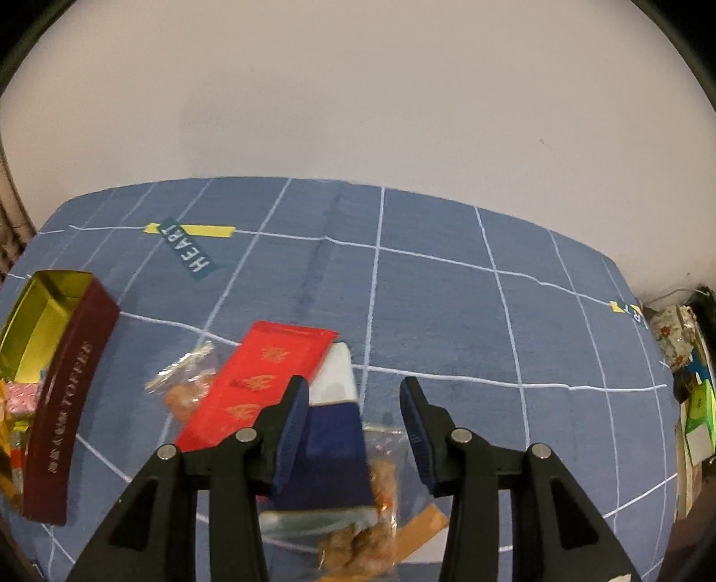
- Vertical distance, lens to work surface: 17.3 cm.
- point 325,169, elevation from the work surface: 1.7 cm.
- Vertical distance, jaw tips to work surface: 4.8 cm.
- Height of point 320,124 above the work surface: 7.9 cm.
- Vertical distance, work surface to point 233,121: 8.7 cm.
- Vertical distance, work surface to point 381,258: 0.0 cm.
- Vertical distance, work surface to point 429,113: 11.1 cm.
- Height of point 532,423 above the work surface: 0.0 cm.
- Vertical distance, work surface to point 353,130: 7.4 cm.
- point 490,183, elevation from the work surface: 4.1 cm.
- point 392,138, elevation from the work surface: 7.0 cm.
